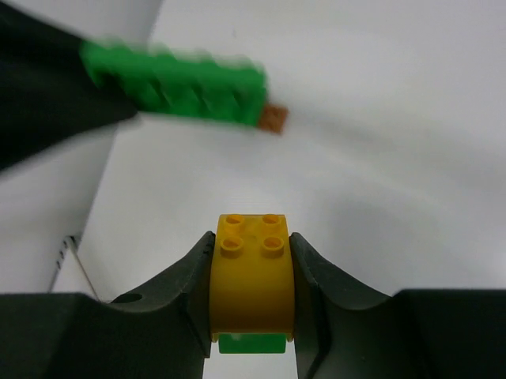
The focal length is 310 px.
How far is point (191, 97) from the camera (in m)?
0.116
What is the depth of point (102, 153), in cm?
71.0
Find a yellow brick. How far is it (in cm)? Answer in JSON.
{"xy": [251, 288], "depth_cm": 11.1}
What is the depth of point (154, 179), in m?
0.523
